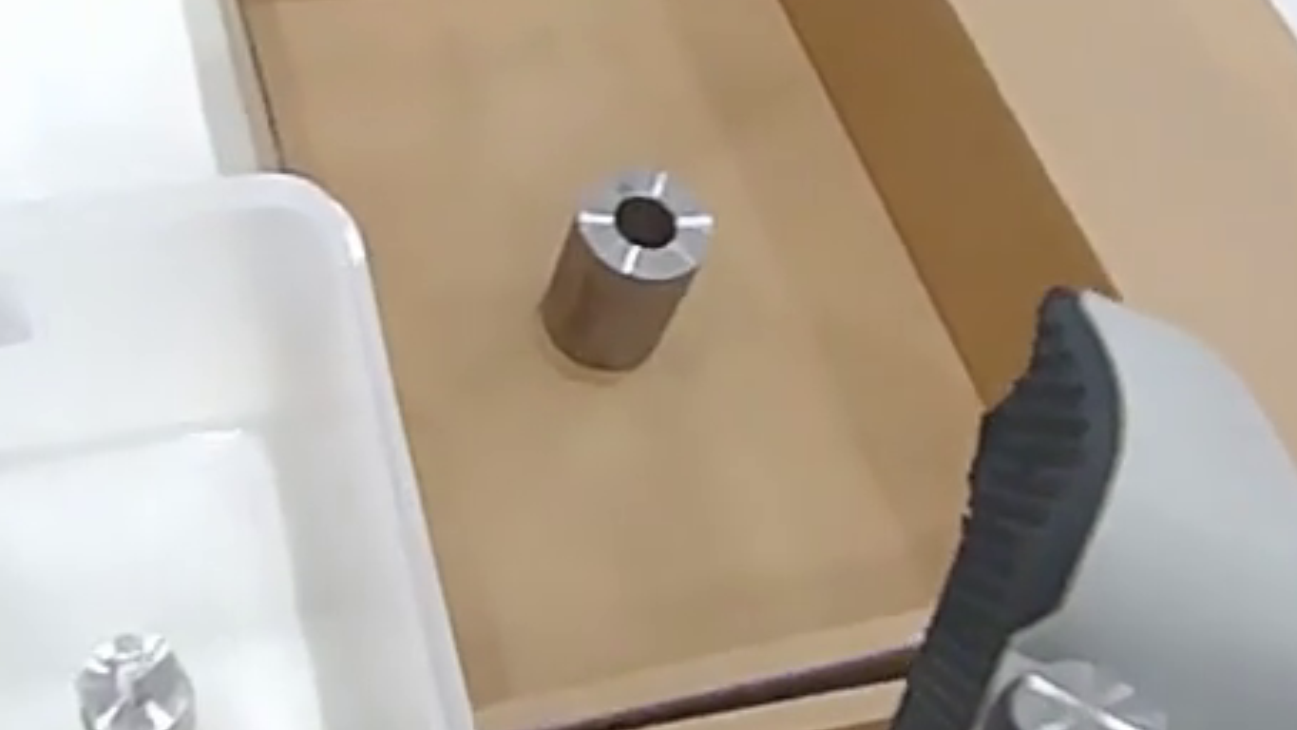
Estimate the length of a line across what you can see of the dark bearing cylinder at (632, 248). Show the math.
Real size: about 6.0 cm
Edges: (576, 361), (669, 175)
Size in pixels = sqrt((669 - 576)^2 + (361 - 175)^2) = 208 px
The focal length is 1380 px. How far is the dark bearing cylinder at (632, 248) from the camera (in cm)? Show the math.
Distance from the camera = focal length * real size / size in pixels = 1380 * 6.0 / 208 = 39.8 cm
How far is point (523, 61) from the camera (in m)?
0.468
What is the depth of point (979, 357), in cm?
42.5
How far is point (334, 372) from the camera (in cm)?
29.5
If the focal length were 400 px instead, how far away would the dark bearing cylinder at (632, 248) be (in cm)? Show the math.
Distance from the camera = focal length * real size / size in pixels = 400 * 6.0 / 208 = 11.5 cm
